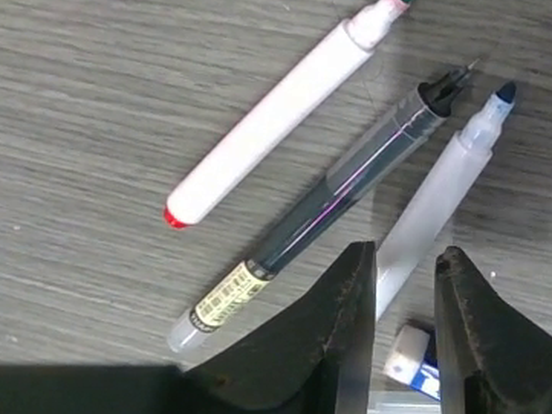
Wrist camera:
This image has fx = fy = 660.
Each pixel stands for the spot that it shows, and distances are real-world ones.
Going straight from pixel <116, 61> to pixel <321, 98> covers 5.2cm.
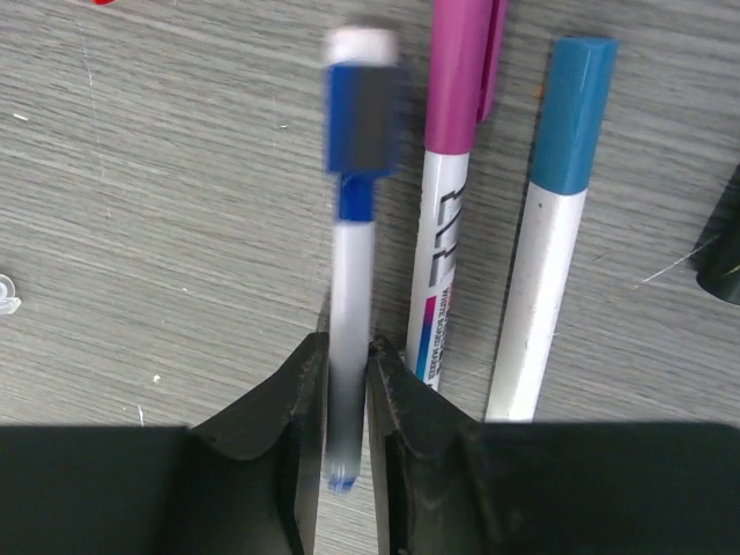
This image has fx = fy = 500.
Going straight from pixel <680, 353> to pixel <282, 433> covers 11.3cm.
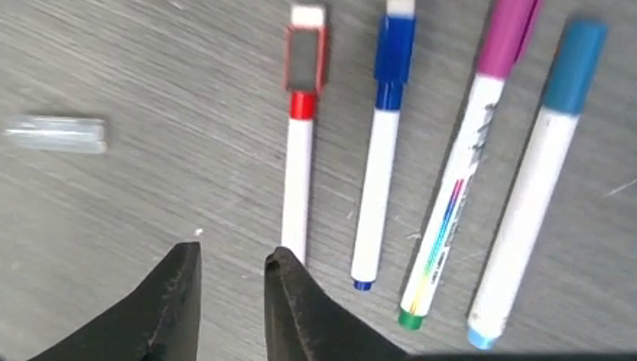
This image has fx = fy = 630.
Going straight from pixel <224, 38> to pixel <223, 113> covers 2.9cm.
